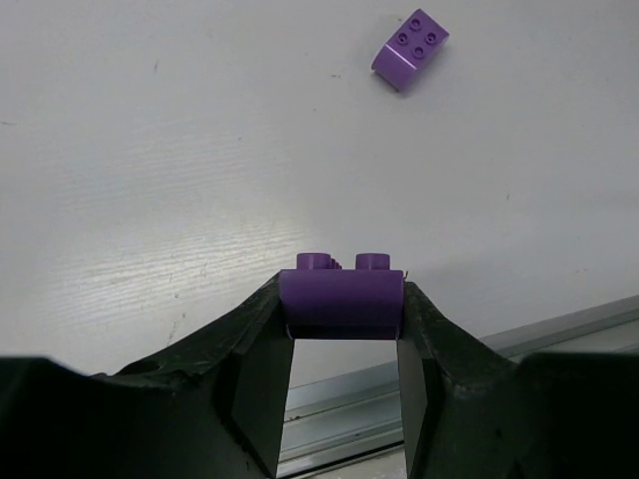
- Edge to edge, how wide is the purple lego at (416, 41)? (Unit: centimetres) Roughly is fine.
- Best guess: 3 cm.
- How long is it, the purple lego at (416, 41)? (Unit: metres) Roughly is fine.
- About 0.06 m.
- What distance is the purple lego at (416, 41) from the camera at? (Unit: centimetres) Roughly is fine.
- Estimated at 35 cm.
